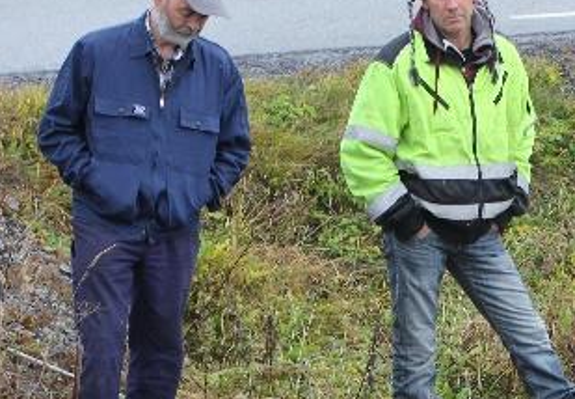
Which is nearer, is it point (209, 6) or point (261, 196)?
point (209, 6)

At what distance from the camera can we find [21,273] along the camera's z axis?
23.7ft

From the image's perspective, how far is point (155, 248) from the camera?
566cm

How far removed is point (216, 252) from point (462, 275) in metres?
1.62

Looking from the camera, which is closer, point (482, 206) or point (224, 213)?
point (482, 206)

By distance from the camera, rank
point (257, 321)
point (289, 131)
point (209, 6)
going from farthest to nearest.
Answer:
point (289, 131) → point (257, 321) → point (209, 6)

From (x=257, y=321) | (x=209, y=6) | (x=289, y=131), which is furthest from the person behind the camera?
(x=289, y=131)

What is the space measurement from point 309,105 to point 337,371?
2222 millimetres

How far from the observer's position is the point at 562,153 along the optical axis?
877cm

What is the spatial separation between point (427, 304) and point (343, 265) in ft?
6.76

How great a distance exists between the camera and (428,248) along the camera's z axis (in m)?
5.99

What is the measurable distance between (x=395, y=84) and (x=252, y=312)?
72.4 inches

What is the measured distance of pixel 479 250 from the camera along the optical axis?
6.08m

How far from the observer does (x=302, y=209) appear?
27.3 ft

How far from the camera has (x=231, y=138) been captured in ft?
19.2

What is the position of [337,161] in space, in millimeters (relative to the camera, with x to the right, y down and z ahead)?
(255, -193, 8542)

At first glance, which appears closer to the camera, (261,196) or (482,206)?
(482,206)

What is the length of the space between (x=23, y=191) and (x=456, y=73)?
2922mm

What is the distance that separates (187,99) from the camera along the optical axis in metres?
5.64

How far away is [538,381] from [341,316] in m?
1.56

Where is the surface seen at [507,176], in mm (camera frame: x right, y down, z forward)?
(785, -84, 5989)

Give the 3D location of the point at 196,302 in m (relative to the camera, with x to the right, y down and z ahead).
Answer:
(-0.39, 0.45, 7.30)

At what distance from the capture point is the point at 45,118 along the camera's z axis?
564 cm
